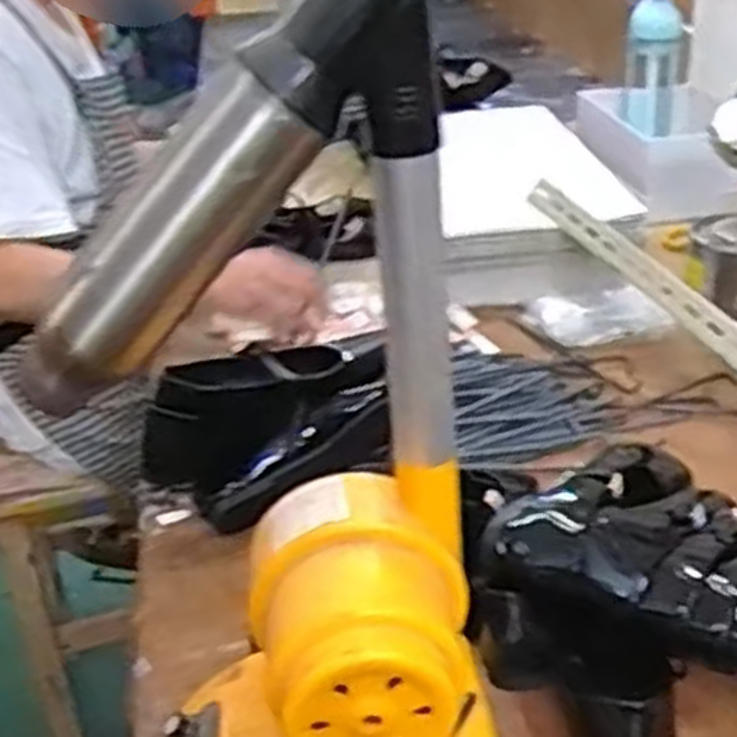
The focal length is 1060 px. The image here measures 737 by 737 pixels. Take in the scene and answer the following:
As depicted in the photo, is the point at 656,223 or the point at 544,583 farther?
the point at 656,223

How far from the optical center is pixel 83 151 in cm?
131.2

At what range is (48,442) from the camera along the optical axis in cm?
142.6

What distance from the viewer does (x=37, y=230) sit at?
4.019 feet

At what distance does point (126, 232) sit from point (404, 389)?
164 millimetres

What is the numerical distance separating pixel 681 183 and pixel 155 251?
3.576 ft

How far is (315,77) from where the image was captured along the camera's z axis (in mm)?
501

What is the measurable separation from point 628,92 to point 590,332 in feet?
1.909

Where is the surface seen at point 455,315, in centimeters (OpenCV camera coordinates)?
(10.7, -6.3, 128.5)

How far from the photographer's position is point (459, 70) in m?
1.901

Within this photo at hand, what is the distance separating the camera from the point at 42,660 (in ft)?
5.208

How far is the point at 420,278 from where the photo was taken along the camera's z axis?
0.559 meters

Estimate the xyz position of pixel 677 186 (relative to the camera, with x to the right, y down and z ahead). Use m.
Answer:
(0.431, -0.252, 1.454)

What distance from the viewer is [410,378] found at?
0.576 meters

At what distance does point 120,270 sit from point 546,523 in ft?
1.112

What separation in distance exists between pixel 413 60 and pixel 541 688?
1.365 ft

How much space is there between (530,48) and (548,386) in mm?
1953

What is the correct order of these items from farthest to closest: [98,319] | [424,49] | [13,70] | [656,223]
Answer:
1. [656,223]
2. [13,70]
3. [98,319]
4. [424,49]

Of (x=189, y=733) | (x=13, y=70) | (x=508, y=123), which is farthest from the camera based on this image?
(x=508, y=123)

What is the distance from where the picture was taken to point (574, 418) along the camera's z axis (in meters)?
1.061

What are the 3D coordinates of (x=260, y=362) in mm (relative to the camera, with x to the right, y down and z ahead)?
(-98, -4, 1003)

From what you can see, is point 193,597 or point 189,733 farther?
point 193,597

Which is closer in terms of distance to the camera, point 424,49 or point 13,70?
point 424,49
